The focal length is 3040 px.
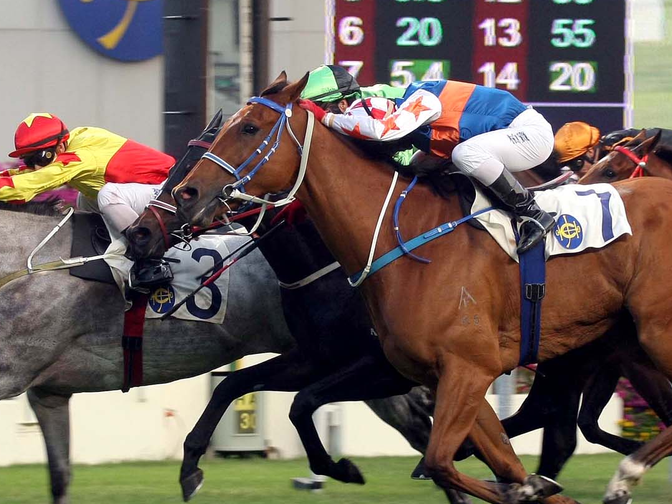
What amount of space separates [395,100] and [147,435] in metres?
5.75

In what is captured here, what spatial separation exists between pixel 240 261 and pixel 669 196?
218 cm

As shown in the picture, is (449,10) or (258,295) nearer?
(258,295)

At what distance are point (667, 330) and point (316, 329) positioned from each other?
178 cm

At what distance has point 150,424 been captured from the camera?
17.0 meters

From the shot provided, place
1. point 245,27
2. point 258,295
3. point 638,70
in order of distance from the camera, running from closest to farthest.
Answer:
point 258,295, point 245,27, point 638,70

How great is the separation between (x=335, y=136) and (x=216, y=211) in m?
0.69

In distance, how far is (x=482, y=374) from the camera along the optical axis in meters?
11.0

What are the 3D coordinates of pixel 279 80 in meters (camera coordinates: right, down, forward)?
(-0.21, -0.65, 11.43)

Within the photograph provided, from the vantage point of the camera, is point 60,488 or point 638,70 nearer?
point 60,488

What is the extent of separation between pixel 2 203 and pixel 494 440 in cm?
275

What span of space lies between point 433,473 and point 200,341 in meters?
2.36

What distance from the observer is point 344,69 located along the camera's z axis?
11.7m

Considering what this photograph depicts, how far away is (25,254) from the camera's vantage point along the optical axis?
12.6 meters

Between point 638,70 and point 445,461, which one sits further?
point 638,70

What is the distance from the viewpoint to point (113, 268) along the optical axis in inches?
494

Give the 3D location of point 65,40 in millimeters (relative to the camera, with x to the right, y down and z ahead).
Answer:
(-2363, -1847, 26547)

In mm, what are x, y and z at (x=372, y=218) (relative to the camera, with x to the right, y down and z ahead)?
(134, -125, 11305)

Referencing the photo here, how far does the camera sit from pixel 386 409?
1359 centimetres

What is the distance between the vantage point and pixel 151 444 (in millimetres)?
16951

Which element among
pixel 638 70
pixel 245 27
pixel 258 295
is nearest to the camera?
pixel 258 295

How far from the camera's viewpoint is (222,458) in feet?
56.4

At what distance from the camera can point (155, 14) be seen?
2636cm
